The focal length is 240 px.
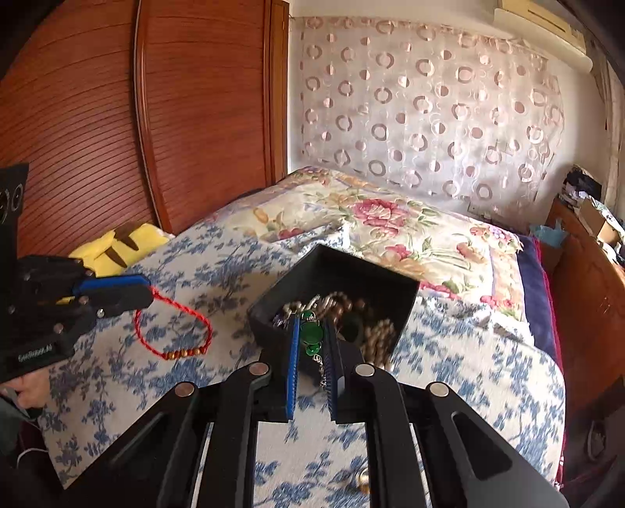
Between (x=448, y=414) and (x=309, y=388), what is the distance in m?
0.17

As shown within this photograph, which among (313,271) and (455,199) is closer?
(313,271)

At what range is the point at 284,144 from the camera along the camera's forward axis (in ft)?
6.91

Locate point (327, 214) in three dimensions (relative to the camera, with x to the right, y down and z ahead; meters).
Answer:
(0.072, -0.218, 1.055)

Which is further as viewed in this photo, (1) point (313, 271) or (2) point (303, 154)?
(2) point (303, 154)

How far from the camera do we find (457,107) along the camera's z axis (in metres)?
1.26

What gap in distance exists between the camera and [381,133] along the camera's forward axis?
1.70 metres

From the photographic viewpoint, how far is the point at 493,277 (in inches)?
28.86

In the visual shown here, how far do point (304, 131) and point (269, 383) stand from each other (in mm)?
2321

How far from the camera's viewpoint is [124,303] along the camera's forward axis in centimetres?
11.3

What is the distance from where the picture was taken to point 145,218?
30.35 inches

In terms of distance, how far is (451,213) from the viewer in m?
1.11

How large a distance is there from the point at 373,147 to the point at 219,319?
1967 millimetres

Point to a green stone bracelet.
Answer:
(311, 335)

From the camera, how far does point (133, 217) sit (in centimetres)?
71.6

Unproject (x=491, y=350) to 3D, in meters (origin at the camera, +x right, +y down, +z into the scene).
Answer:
(0.221, 0.106, 0.219)

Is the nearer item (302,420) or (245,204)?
(302,420)

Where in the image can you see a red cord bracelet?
(172, 332)

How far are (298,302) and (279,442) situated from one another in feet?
0.48
